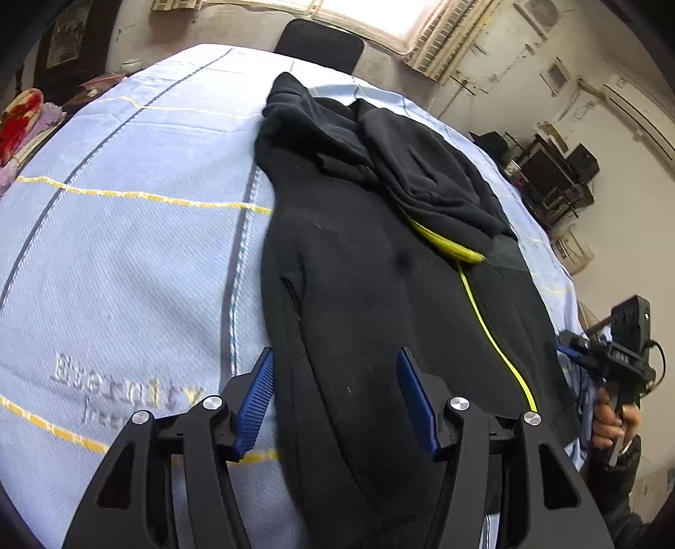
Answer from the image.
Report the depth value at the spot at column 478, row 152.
26.4 inches or so.
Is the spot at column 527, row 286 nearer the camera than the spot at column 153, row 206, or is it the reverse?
The spot at column 153, row 206 is nearer.
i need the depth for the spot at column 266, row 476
3.5 inches.
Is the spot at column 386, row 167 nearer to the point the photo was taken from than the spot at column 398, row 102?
Yes
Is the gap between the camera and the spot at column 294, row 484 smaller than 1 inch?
No
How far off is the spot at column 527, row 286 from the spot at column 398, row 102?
About 22.4 inches, straight-line.
